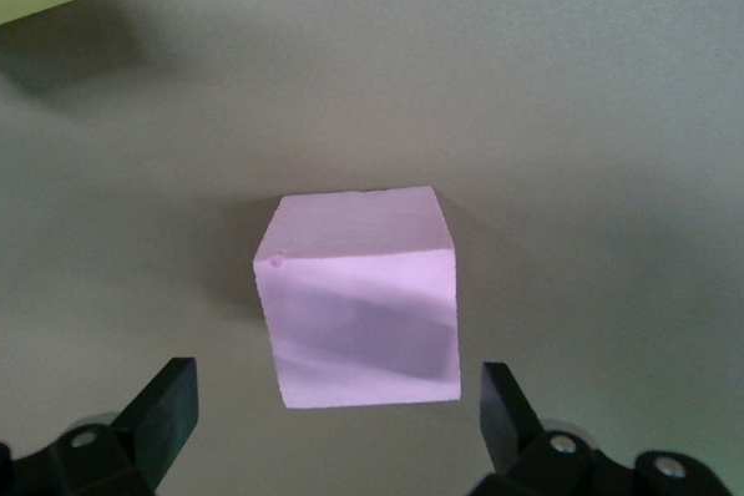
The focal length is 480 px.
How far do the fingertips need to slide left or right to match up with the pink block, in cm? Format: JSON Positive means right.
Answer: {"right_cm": 0.7}
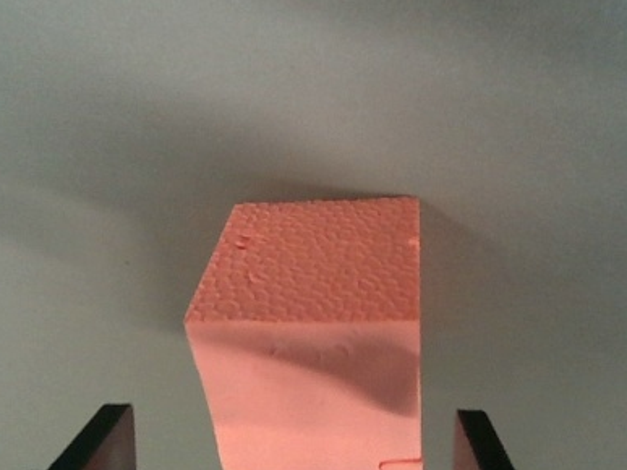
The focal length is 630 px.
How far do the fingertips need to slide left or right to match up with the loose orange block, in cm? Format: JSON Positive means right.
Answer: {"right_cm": 0.6}
